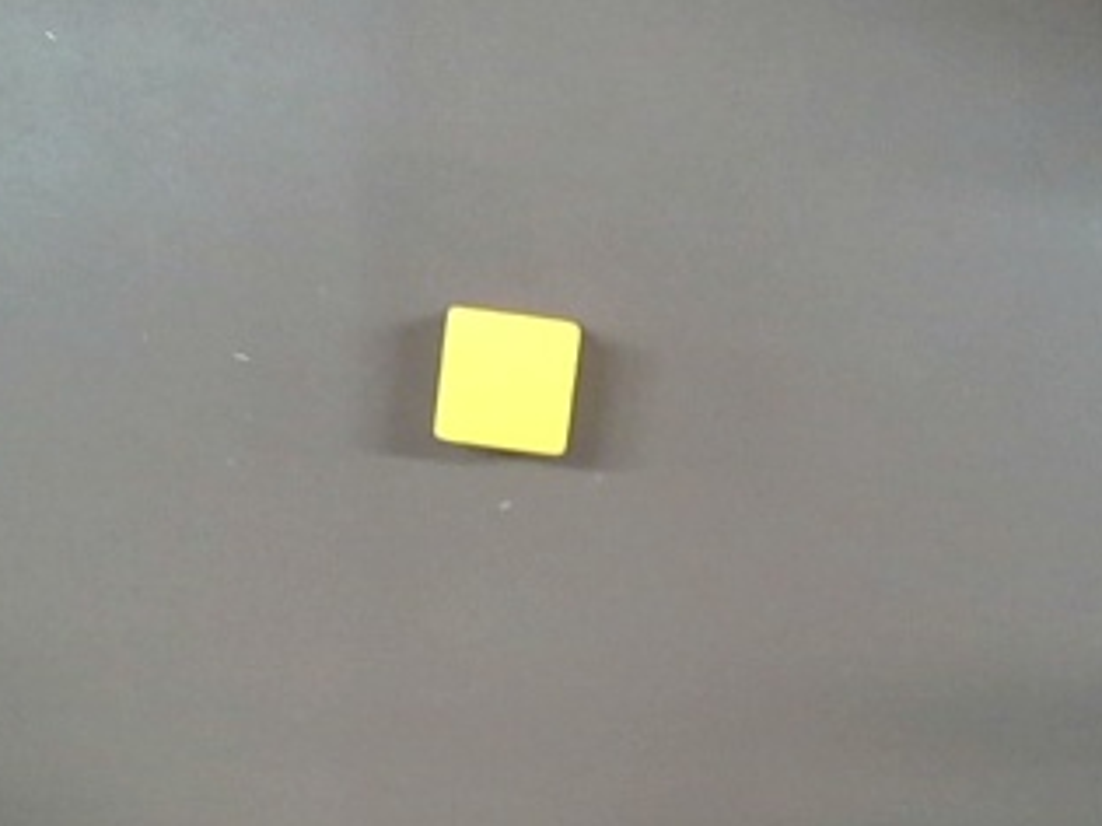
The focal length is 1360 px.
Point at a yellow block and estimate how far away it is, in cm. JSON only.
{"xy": [512, 362], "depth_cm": 50.3}
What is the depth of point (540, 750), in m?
0.579
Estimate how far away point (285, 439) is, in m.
0.558
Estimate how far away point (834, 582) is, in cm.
56.2
